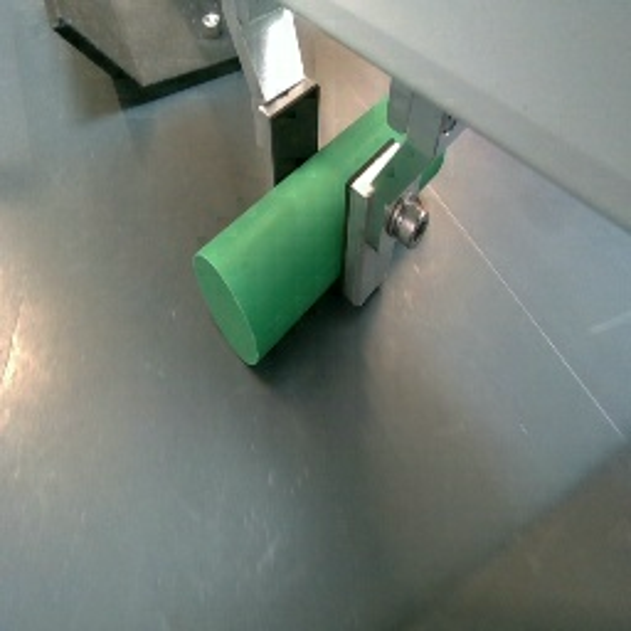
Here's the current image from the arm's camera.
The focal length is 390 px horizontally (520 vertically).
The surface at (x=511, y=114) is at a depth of 62 mm.
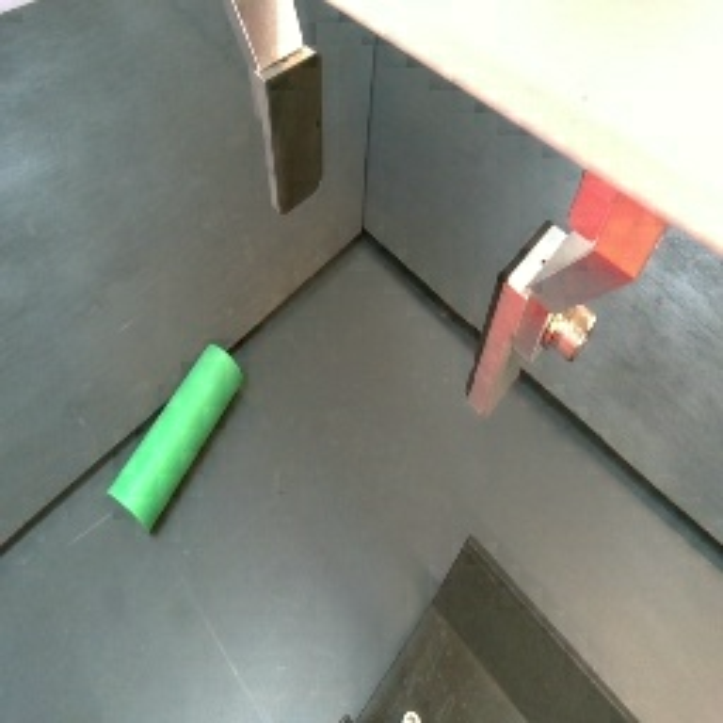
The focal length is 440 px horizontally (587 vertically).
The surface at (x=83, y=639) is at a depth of 260 mm.
